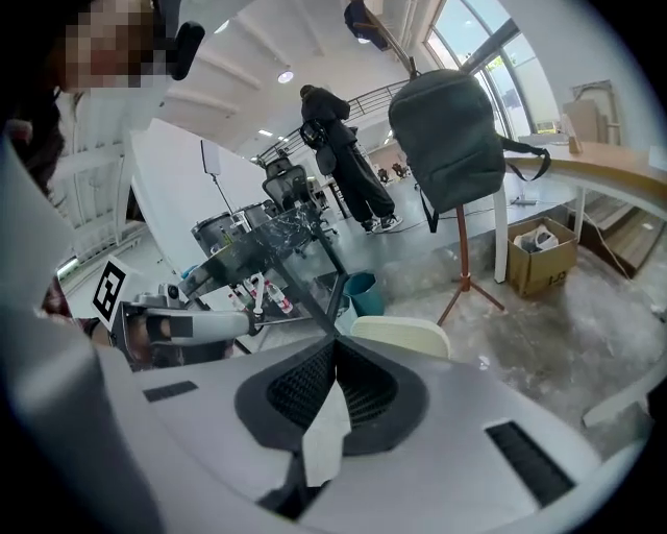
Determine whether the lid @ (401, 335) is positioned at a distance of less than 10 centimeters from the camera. no
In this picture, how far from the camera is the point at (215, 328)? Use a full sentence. Seen from the camera, the point at (215, 328) lies at a depth of 11.6 centimeters.
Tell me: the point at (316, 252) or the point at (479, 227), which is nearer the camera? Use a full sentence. Between the point at (316, 252) and the point at (479, 227), the lens is nearest to the point at (479, 227).
